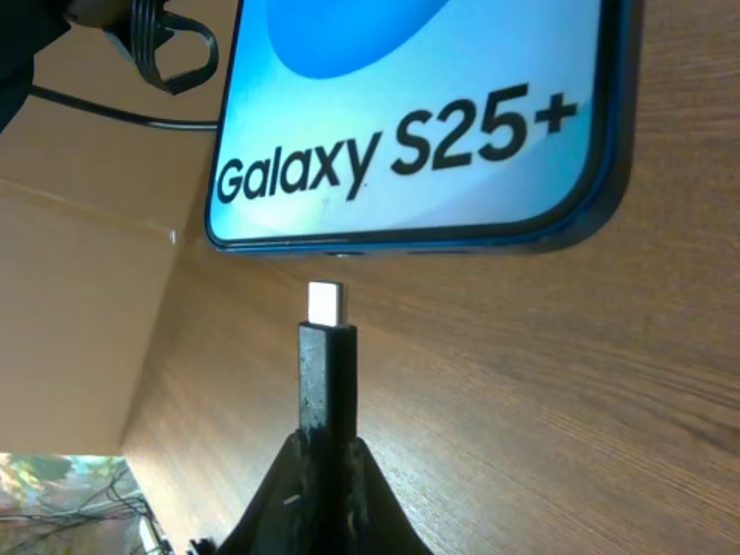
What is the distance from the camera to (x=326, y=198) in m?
0.079

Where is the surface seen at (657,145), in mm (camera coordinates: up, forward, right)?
(82, 322, 178)

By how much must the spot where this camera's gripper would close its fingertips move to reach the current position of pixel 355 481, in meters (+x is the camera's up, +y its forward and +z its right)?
(0.005, -0.022, 0.005)

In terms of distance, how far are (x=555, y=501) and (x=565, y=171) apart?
0.309m

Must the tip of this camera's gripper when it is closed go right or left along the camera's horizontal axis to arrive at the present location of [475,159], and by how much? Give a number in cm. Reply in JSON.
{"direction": "right", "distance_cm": 2.0}

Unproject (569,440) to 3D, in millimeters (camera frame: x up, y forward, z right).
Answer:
(-100, 316, 122)

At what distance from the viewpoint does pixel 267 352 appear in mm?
574

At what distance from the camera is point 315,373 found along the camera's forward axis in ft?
0.303

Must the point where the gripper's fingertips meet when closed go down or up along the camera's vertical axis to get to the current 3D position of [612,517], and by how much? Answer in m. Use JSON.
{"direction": "down", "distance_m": 0.100}

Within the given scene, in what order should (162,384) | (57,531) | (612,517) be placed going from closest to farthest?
(612,517), (162,384), (57,531)

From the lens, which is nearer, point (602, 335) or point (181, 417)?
point (602, 335)

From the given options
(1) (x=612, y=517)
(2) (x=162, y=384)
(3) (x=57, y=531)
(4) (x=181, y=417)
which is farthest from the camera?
(3) (x=57, y=531)

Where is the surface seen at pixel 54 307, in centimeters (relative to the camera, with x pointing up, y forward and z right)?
(-4.6, 72.3, -47.8)

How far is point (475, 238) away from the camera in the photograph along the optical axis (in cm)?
6.3

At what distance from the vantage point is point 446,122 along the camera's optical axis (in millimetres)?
68

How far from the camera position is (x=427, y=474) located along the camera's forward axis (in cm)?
38.2

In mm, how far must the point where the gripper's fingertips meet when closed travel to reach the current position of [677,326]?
265

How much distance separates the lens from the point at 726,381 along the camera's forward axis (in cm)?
26.9

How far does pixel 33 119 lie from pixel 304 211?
30.05 inches

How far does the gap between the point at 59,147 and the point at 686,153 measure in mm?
745

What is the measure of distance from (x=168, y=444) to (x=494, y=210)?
0.747 m

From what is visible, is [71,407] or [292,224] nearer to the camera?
[292,224]

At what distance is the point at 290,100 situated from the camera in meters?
0.088

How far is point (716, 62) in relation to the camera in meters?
0.309

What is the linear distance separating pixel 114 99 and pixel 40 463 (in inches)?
79.48

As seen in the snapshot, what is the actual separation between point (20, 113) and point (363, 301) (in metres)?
0.557
